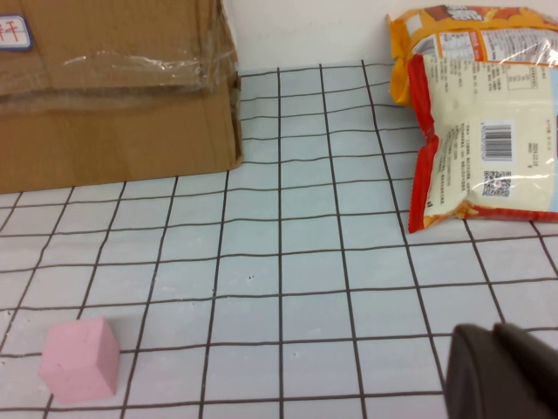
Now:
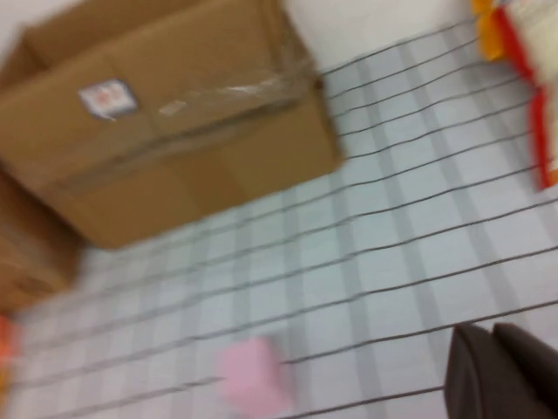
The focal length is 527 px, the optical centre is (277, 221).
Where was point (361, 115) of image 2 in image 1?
[267, 125]
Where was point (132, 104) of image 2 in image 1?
[25, 43]
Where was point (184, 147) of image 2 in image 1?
[74, 104]
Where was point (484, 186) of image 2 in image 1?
[361, 218]
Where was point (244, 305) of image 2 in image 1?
[99, 285]
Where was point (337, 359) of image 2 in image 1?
[181, 356]
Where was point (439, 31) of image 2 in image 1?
[358, 67]
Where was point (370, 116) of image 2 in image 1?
[276, 128]
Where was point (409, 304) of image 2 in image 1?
[265, 314]
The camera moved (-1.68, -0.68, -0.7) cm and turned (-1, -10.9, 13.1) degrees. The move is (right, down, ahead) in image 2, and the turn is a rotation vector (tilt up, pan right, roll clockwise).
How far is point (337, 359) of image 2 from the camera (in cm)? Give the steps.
Match in image 1: (181, 356)
Lens distortion: small
Corrected for the turn = (181, 356) rotated by (1, 10.9, -13.1) degrees = (313, 352)
Parallax in x = 313 - 337 = -24 px
Pixels from centre = 313 - 277 = 36 px
Depth = (focal length * move right - pixels from centre * move ahead) / parallax = (527 * (-1.68) - 36 * (-0.7)) / (-24) = (-885.36 - (-25.2)) / (-24) = -860.16 / (-24) = 35.8 cm
